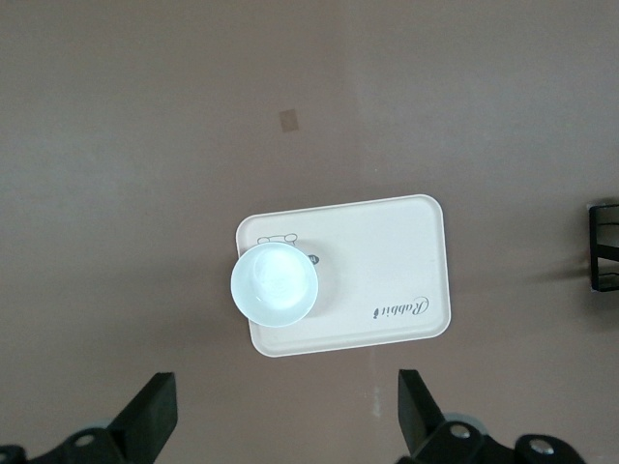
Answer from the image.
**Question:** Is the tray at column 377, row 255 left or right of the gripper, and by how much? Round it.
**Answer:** It's 0.11 metres right.

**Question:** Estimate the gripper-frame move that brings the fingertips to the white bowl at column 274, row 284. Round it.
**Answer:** Move the gripper 0.05 metres left, 0.04 metres down and 0.38 metres forward.

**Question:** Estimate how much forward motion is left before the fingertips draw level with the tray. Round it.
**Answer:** Approximately 0.40 metres.

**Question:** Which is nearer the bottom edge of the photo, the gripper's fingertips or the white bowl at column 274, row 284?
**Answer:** The gripper's fingertips are closer to the bottom edge than the white bowl at column 274, row 284.

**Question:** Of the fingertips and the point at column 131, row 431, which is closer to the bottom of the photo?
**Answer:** The point at column 131, row 431 is nearer the bottom of the photo than the fingertips.

